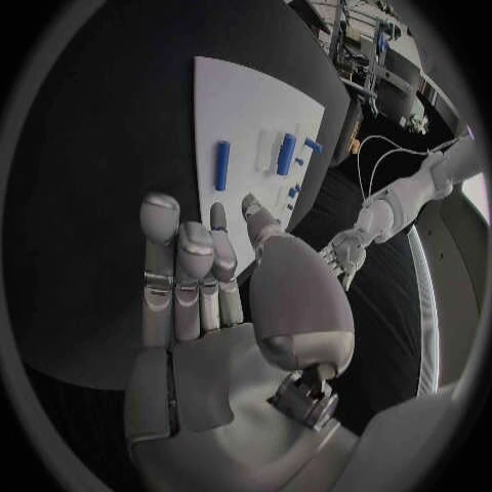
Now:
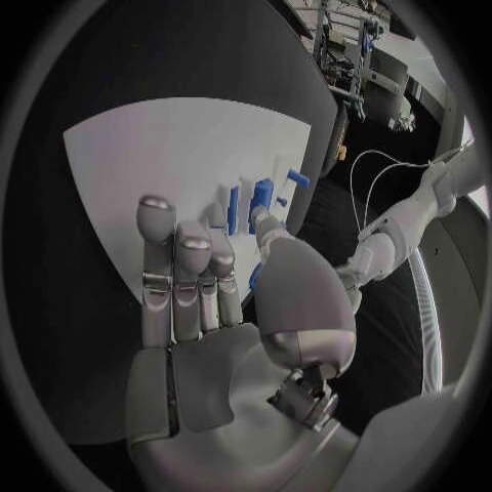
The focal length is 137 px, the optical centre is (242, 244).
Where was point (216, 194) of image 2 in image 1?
[260, 131]
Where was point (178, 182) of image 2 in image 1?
[242, 113]
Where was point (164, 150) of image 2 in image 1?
[239, 90]
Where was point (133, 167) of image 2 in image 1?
[223, 91]
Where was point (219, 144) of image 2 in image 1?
[266, 99]
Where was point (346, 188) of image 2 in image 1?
[357, 182]
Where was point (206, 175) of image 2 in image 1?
[256, 116]
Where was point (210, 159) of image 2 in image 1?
[260, 106]
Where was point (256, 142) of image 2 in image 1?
[285, 106]
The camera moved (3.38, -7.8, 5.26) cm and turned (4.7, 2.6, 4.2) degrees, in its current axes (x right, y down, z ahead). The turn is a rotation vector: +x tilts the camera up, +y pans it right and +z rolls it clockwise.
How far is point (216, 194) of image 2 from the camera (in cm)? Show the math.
Same point in image 1: (260, 131)
Lens distortion: too large to triangulate
Depth ≈ 13.1 cm
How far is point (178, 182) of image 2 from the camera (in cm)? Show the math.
Same point in image 1: (242, 113)
Lens distortion: too large to triangulate
Depth ≈ 9.4 cm
